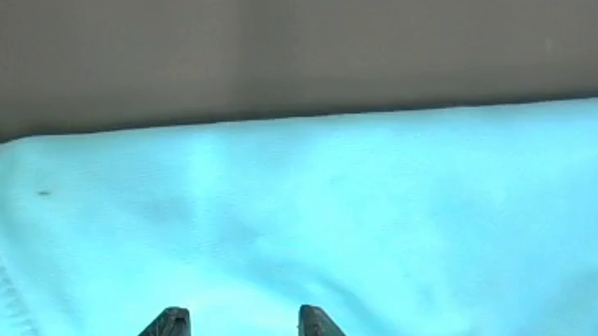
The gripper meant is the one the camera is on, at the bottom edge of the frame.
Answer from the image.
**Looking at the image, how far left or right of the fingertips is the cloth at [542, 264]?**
Close to 10.9 centimetres right.

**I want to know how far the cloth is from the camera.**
Approximately 23.1 centimetres.

